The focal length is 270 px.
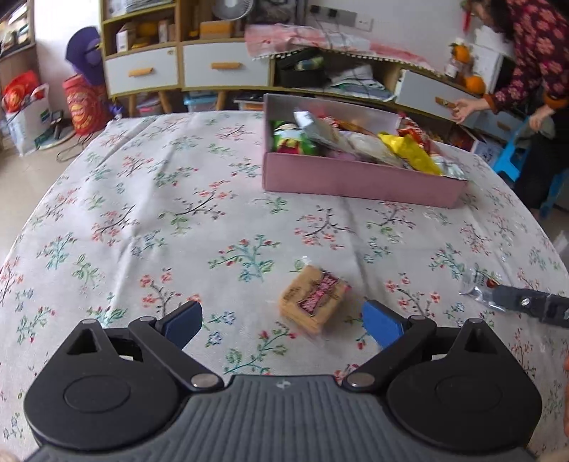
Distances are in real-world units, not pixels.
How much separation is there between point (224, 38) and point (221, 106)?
32.2cm

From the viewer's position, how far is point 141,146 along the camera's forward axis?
1.058ft

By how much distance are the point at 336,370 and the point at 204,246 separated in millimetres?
139

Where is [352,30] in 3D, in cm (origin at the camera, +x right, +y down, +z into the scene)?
(33.9, -102.1, 94.1)

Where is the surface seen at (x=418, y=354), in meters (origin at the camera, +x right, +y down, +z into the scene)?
(0.046, 0.038, 0.075)

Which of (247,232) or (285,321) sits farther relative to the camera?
(247,232)

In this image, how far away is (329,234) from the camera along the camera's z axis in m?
0.233

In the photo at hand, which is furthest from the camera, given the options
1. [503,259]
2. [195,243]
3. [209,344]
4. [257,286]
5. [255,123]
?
[255,123]

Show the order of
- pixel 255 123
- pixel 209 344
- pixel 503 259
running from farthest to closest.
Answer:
pixel 255 123, pixel 503 259, pixel 209 344

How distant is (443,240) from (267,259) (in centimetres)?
19.1

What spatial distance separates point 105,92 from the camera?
95.3 cm

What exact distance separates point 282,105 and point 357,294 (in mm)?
308

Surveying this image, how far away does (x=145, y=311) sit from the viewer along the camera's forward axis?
168 mm

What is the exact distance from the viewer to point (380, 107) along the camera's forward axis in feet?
3.329

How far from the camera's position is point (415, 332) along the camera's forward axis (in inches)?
3.28

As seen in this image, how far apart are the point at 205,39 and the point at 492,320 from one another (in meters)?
1.161

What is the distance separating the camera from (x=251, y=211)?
24.5 centimetres

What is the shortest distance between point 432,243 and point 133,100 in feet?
4.239

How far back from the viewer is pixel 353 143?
0.892ft

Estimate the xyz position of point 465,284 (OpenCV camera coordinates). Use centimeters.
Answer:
(17.8, 4.1, 20.9)

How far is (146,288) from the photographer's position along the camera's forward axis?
181 millimetres

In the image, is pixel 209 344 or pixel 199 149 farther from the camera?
pixel 199 149

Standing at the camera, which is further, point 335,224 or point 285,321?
point 335,224
